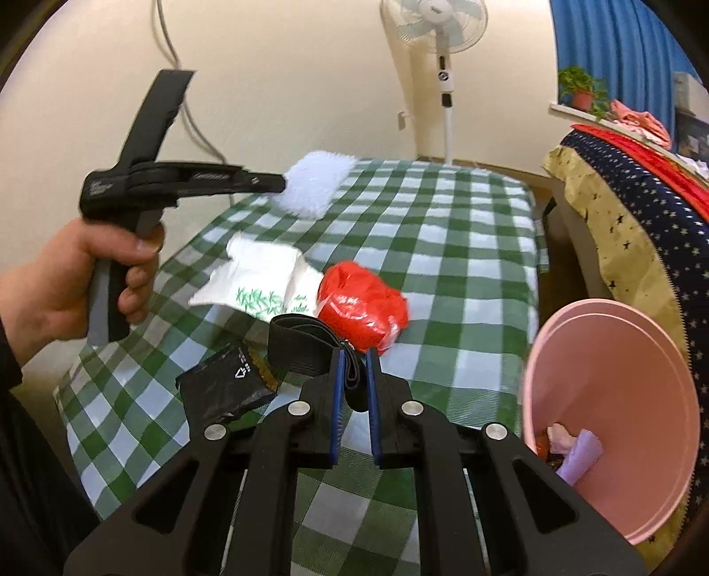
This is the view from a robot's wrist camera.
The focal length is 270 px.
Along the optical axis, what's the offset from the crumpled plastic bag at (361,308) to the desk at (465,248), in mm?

The desk at (465,248) is farther by 81 millimetres.

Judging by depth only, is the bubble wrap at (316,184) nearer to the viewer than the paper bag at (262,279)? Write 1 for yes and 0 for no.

0

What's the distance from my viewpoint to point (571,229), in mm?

Roughly 597 millimetres from the viewpoint.

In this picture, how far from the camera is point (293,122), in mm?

Around 515 millimetres.

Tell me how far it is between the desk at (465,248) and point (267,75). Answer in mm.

It comes to 504 millimetres.

